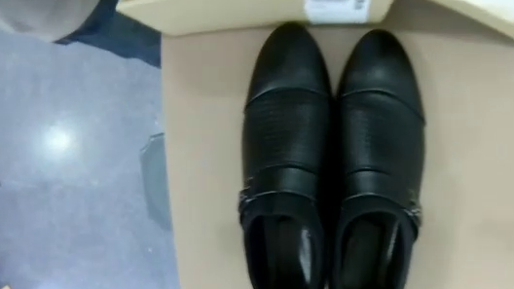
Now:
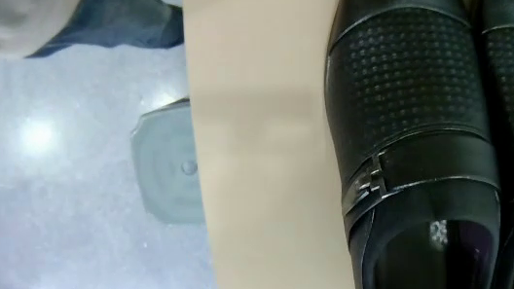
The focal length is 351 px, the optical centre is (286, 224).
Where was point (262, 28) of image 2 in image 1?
[207, 97]
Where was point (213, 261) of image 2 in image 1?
[174, 243]
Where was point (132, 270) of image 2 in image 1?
[136, 272]
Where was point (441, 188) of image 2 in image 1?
[272, 197]
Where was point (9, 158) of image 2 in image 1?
[32, 160]
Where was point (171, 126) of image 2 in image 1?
hidden
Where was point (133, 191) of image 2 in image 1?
[142, 200]
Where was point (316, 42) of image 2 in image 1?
[239, 106]
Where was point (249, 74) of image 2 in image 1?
[199, 125]
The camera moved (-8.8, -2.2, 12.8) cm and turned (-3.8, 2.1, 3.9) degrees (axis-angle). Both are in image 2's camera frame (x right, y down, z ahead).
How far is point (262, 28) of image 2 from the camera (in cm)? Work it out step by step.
Same point in image 1: (207, 97)
Lens distortion: too large to triangulate
Depth by eye ≈ 20.2 cm
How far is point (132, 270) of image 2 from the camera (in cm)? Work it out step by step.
Same point in image 1: (136, 272)
Lens distortion: too large to triangulate
Depth by eye ≈ 129.3 cm
